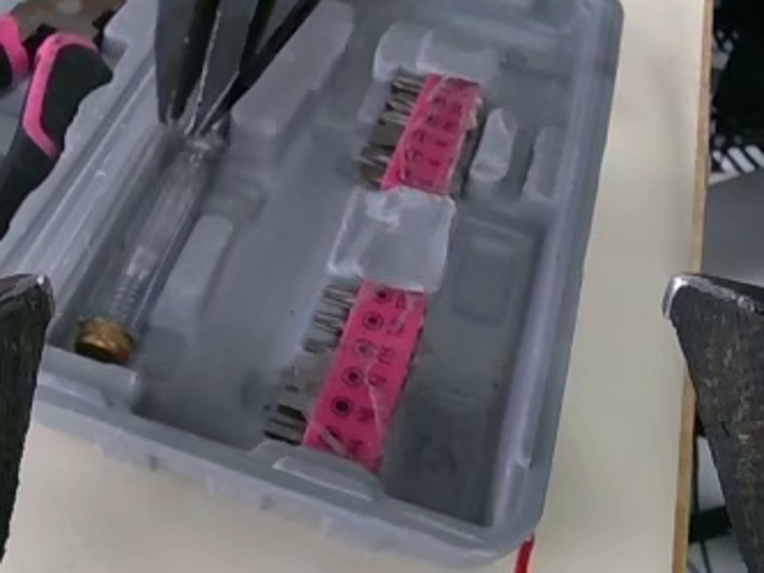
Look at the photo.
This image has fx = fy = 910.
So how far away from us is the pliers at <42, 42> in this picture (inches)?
10.3
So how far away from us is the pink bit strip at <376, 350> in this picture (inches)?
8.2
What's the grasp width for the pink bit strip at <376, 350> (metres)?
0.017
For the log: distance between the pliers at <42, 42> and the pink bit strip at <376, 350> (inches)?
5.3
